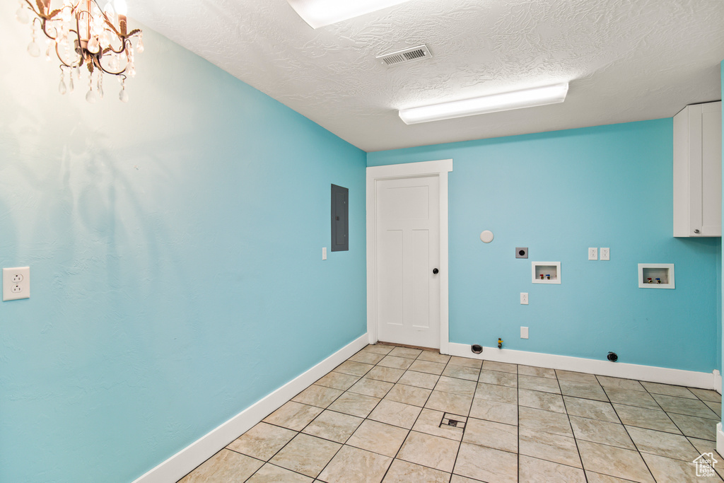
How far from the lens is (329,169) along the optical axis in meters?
3.37

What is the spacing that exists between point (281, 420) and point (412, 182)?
2.74 m

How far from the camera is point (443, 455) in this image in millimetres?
2062

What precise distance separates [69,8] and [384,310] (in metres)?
3.71

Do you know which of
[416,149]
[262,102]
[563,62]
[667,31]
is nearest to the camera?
[667,31]

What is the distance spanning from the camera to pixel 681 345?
3012 millimetres

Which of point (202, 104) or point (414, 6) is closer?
point (414, 6)

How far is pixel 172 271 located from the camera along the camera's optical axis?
6.07 ft

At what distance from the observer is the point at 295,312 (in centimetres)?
283

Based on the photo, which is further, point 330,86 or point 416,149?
point 416,149

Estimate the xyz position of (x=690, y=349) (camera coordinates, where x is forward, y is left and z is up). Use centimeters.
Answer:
(299, -282, -93)

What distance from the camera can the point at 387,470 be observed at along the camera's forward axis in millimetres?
1927

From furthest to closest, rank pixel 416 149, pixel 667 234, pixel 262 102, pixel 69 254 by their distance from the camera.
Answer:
1. pixel 416 149
2. pixel 667 234
3. pixel 262 102
4. pixel 69 254

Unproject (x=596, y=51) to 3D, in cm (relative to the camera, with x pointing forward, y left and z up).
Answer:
(195, -131, 106)

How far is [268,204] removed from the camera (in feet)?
8.34

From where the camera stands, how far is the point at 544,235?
343 cm

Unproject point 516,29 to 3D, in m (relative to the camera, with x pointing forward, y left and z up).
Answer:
(1.75, -0.78, 1.07)

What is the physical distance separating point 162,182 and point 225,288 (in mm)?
732

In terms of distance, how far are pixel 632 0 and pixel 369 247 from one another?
120 inches

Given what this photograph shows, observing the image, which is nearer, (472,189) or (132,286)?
(132,286)

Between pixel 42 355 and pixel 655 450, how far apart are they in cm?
317

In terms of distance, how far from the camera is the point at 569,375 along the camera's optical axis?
3.21 m

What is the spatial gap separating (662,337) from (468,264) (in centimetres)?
175
